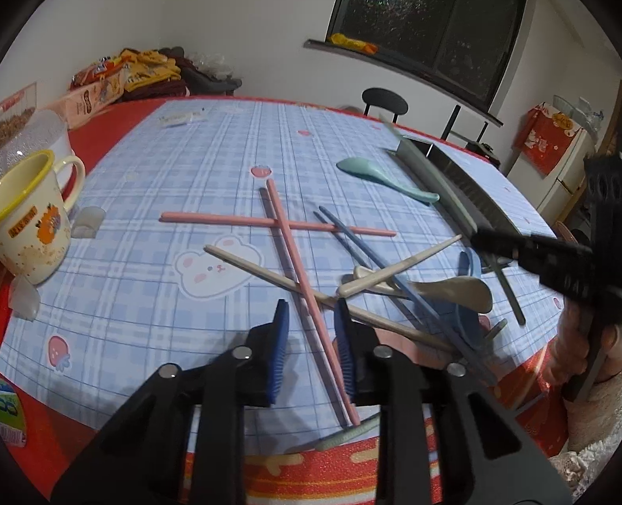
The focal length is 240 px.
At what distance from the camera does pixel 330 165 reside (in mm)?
313

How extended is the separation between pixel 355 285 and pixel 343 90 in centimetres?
131.8

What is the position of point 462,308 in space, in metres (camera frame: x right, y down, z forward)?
(0.126, 0.047, 0.172)

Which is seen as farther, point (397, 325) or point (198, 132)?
point (198, 132)

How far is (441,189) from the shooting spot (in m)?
0.315

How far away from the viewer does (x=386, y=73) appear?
3.390ft

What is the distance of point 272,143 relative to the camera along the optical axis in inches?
12.83

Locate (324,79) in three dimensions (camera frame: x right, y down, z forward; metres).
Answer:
(0.071, -0.909, 1.045)

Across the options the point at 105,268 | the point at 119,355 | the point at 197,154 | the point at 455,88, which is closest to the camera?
the point at 119,355

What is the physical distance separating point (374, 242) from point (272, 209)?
0.339 ft

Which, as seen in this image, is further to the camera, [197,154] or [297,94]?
[297,94]

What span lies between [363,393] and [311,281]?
0.122 m

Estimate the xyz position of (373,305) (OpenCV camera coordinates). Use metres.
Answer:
(0.048, 0.041, 0.180)

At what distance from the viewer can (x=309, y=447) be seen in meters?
0.104

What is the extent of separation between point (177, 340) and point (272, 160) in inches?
9.45

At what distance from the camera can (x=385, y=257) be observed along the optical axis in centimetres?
21.8

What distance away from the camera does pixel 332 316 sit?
0.546 ft

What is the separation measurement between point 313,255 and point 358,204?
10.0 centimetres

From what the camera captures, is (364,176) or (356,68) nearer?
(364,176)

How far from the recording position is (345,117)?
1.667 feet

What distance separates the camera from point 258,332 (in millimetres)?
96

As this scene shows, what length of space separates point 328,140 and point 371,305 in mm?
303

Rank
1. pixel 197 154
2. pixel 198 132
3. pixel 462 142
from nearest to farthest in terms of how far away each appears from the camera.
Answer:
1. pixel 197 154
2. pixel 198 132
3. pixel 462 142
